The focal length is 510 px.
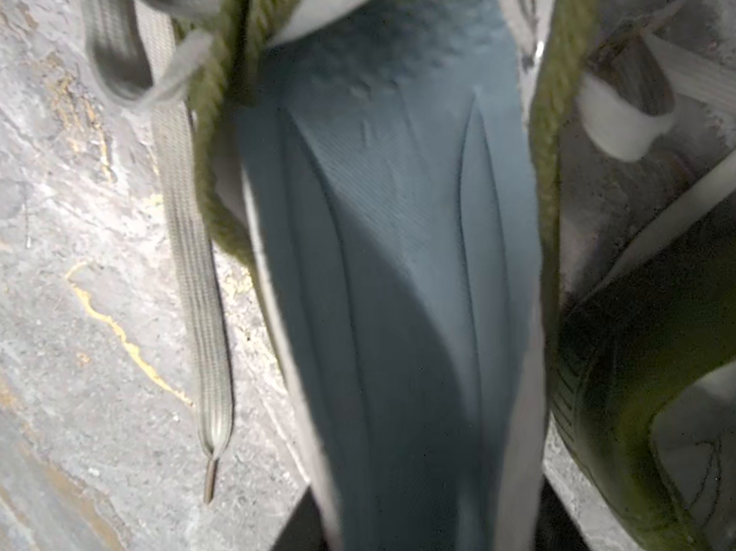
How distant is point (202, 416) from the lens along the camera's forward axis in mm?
198

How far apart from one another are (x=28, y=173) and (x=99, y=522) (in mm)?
121

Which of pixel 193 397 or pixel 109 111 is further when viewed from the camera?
pixel 193 397

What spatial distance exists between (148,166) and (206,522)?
124 millimetres

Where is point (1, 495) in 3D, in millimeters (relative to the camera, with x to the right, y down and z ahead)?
(-130, 72, 211)

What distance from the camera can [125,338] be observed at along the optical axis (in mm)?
192

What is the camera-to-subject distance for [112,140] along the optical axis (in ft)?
0.57

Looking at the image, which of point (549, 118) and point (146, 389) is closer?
point (549, 118)

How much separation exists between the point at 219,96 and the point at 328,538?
67mm

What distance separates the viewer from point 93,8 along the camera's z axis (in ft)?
0.53

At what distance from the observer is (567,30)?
0.07 metres

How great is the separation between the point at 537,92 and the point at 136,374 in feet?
0.56

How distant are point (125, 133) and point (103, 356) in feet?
0.24

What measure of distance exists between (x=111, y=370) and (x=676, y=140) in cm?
21.0

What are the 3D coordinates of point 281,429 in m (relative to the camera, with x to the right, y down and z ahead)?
(-0.030, 0.051, 0.197)

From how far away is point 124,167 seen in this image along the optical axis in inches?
6.92

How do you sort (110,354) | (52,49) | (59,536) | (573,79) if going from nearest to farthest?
(573,79)
(52,49)
(110,354)
(59,536)

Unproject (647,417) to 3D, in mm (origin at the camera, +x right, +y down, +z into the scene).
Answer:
(75, 35, 132)

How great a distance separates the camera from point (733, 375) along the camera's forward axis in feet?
0.55

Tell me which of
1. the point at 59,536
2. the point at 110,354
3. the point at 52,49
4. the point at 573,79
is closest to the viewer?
the point at 573,79

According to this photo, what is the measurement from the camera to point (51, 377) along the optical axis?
19.7 cm

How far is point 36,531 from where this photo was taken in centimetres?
21.4

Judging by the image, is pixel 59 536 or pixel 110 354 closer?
pixel 110 354
